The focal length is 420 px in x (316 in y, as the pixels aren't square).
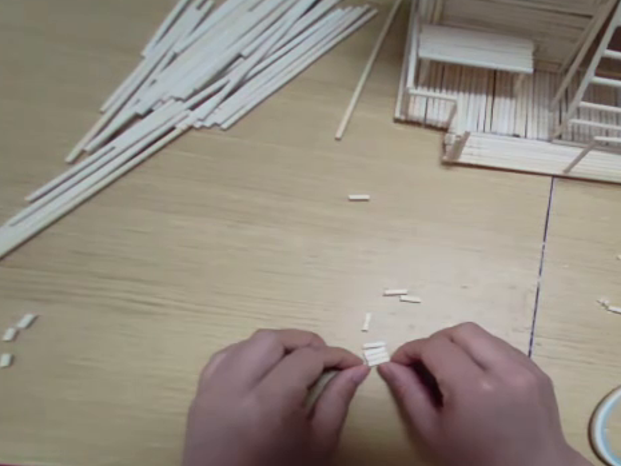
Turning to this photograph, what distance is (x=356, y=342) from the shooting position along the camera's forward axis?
264 millimetres

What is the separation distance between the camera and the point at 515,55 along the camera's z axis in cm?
31.9

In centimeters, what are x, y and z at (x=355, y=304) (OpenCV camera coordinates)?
(3.0, 6.3, 27.8)

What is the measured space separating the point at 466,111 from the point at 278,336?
0.881 ft

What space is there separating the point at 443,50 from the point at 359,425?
346 millimetres

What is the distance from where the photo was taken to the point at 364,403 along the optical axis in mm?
246

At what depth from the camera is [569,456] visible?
16.8cm

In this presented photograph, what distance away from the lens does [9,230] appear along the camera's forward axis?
1.128 ft

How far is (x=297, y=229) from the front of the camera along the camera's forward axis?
31.2 cm

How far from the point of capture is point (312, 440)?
0.659 feet

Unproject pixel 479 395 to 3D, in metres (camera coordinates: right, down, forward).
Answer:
(0.077, 0.100, 0.172)

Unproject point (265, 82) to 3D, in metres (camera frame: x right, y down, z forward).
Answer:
(-0.026, -0.145, 0.378)

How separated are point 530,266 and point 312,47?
28.8 cm

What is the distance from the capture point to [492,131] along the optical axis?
0.329 meters

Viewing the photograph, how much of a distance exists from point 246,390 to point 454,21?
36.2cm

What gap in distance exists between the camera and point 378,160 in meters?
0.335
